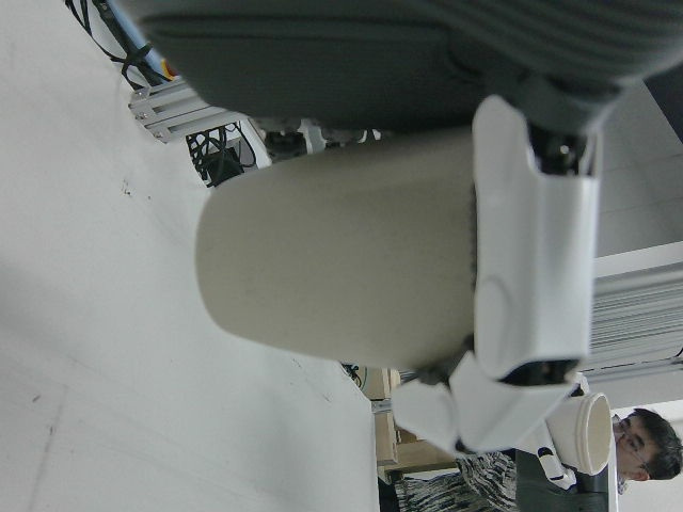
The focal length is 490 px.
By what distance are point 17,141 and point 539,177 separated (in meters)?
0.47

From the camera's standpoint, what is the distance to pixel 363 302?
10.6 cm

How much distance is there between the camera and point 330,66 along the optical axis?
80 millimetres

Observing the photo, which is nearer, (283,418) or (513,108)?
(513,108)

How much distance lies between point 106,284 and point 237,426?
304 mm

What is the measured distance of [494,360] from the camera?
0.261 feet

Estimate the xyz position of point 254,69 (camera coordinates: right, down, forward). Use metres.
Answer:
(-0.015, -0.031, 0.082)

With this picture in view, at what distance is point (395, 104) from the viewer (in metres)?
0.09

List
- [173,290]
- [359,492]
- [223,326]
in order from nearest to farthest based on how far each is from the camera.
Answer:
1. [223,326]
2. [173,290]
3. [359,492]

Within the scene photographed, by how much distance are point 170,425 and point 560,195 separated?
56.3 centimetres

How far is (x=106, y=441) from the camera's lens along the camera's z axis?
45.2cm

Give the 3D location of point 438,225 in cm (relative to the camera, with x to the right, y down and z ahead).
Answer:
(1.9, -0.6, 9.8)

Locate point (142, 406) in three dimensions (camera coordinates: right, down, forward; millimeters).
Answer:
(-207, 158, 510)

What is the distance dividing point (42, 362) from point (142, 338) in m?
0.13

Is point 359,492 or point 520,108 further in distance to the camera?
point 359,492

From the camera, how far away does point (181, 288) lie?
2.050 feet

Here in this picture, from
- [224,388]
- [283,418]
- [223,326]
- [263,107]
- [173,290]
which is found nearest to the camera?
[263,107]

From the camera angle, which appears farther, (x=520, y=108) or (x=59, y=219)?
(x=59, y=219)

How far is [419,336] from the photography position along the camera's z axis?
103 millimetres

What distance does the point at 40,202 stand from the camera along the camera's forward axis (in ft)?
1.42

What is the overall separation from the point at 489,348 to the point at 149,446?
517 millimetres

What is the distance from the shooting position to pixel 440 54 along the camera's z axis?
74 millimetres

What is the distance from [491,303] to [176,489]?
22.03 inches
